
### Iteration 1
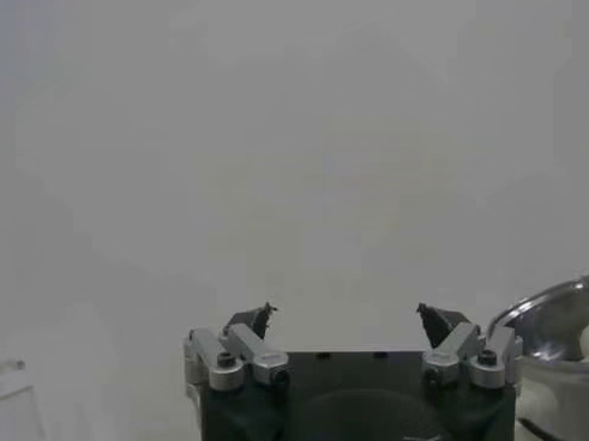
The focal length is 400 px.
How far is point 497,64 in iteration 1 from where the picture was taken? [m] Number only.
0.637

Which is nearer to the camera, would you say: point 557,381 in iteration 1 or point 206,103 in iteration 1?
point 557,381 in iteration 1


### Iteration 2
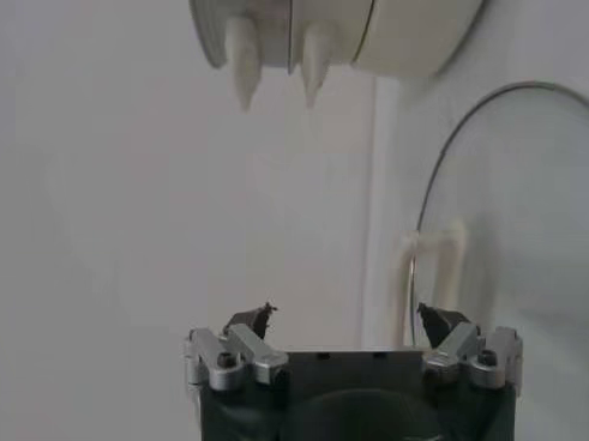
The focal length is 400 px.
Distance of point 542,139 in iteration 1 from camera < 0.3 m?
Nope

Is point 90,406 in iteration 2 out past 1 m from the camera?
Nope

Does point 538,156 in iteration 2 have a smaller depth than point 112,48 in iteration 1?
Yep

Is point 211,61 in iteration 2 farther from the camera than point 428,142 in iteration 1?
Nope

